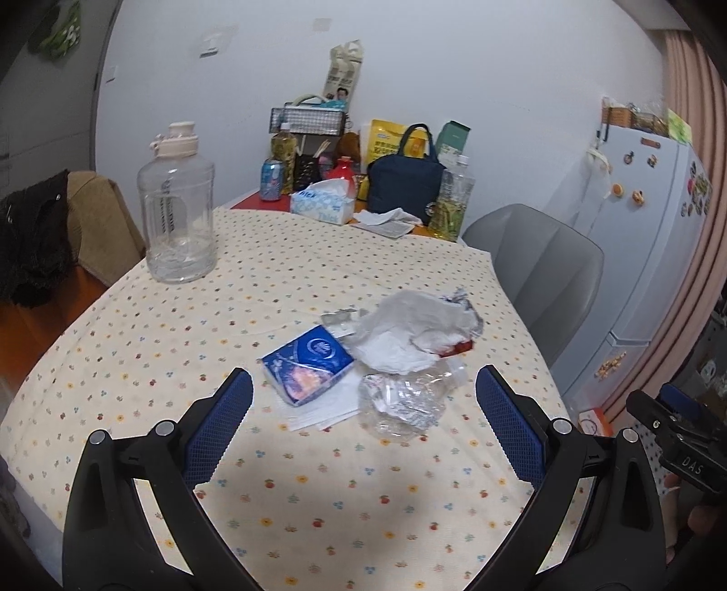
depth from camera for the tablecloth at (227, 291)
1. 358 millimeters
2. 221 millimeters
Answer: 1.
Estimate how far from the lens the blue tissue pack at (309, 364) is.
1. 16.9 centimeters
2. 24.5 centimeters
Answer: 2.
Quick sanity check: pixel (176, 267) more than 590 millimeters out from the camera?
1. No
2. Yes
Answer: 1.
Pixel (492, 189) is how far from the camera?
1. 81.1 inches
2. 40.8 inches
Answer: 2.
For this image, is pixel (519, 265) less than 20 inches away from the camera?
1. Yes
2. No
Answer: 2.
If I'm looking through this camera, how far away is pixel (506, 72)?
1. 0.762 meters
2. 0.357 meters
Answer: 1.
